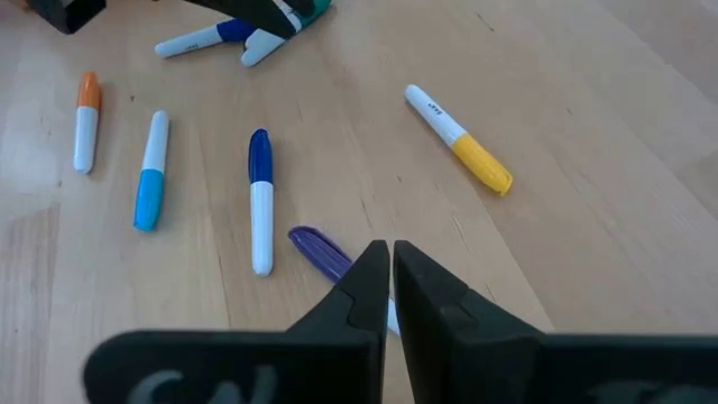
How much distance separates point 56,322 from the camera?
191 millimetres

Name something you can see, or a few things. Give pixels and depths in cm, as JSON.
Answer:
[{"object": "blue-capped marker", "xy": [199, 42], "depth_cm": 27.2}]

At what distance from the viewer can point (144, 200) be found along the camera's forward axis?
20.6 cm

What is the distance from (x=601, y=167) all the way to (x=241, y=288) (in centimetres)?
19.8

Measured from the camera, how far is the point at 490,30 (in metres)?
0.247

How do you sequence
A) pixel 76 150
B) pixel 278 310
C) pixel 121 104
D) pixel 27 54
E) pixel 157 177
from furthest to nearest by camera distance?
pixel 27 54 → pixel 121 104 → pixel 76 150 → pixel 157 177 → pixel 278 310

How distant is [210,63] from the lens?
270 millimetres

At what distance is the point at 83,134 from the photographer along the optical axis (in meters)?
0.241

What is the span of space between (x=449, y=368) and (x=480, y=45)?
0.233 m

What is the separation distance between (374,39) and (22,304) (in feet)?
0.874

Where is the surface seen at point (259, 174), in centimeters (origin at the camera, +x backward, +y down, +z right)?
(-20.4, -1.6, -5.5)

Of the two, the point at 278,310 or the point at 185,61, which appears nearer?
the point at 278,310

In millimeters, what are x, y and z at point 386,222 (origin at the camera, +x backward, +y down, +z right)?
(-192, 10, 15)

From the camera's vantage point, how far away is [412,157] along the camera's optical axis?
208 mm

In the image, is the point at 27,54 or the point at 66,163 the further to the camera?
the point at 27,54

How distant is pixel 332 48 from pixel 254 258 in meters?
0.161

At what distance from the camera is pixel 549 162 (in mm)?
196

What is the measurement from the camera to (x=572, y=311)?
161mm
